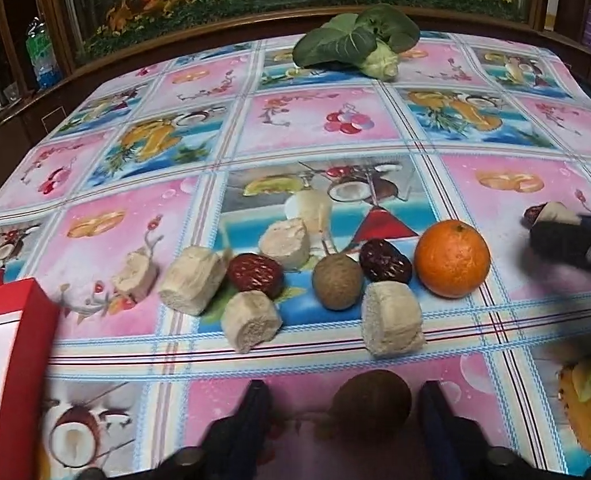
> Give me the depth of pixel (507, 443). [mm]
94 mm
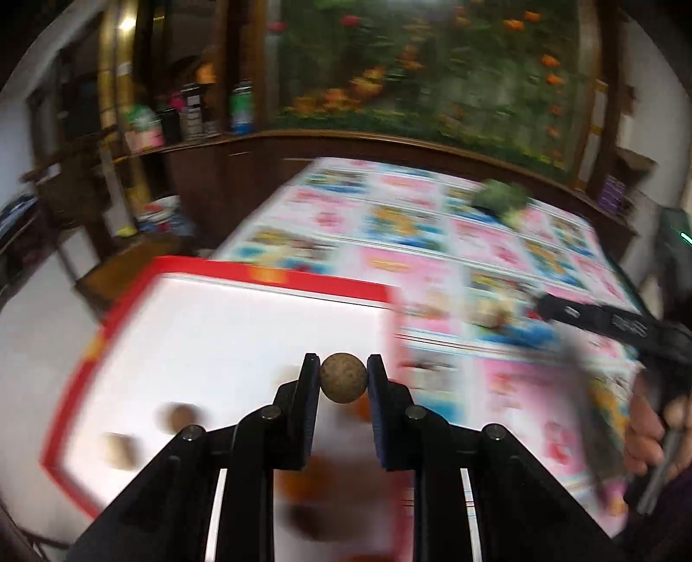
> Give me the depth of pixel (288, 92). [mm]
1098 mm
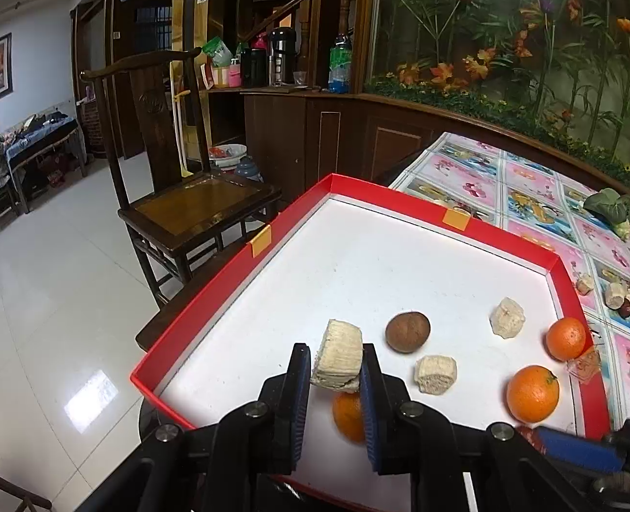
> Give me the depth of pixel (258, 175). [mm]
1593 mm
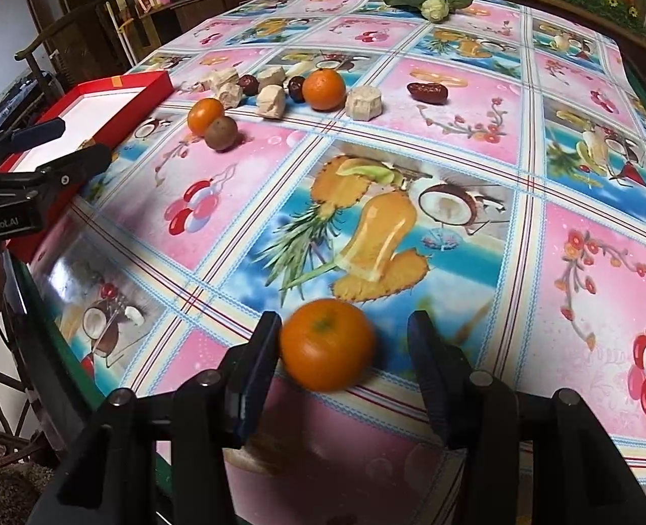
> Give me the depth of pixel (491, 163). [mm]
169 mm
